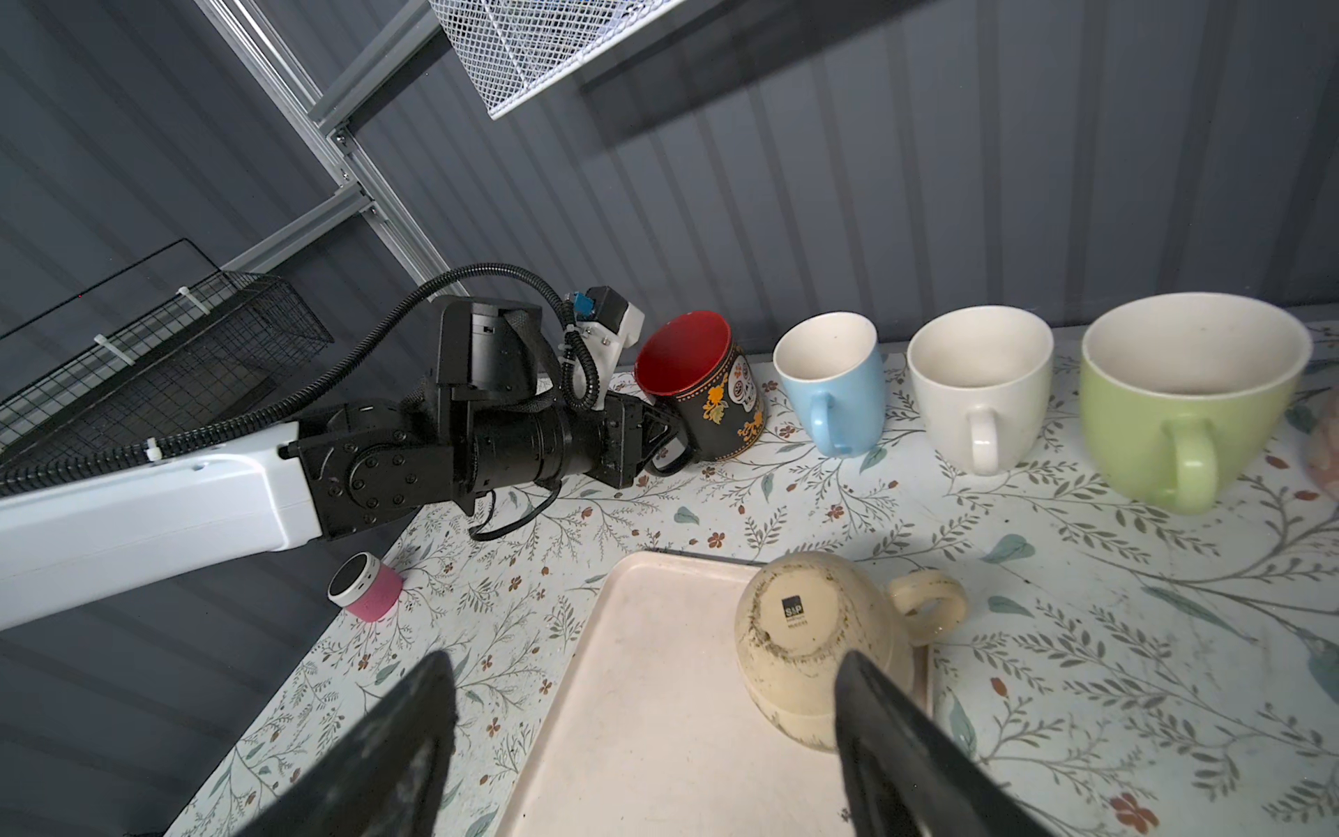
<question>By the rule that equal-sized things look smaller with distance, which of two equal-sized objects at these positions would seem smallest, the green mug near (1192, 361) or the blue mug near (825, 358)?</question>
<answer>the blue mug</answer>
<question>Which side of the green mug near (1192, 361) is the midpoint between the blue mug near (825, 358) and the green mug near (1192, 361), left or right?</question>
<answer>left</answer>
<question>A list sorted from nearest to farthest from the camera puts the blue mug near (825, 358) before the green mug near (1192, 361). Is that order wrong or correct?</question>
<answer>wrong</answer>
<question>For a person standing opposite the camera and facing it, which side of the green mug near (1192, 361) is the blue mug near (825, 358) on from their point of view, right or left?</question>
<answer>right</answer>
